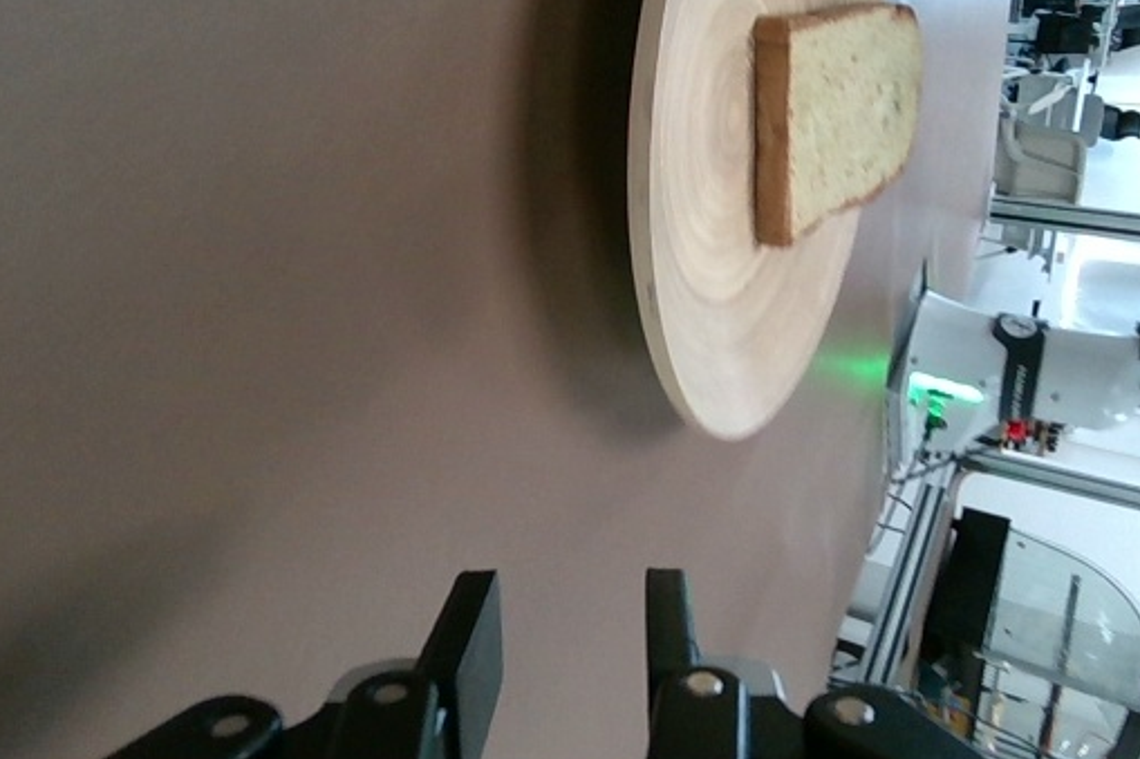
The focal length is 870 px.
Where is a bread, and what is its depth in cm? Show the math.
Pixel: (838, 70)
Opposite edges: (837, 10), (839, 211)
Size in pixels = √((839 - 837)² + (211 - 10)²) = 201 px
True size ≈ 10.7 cm
Distance = focal length × true size / size in pixels = 870 × 10.7 / 201 = 46.3 cm
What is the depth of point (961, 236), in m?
1.288
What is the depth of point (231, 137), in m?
0.185
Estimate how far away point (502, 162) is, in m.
0.271
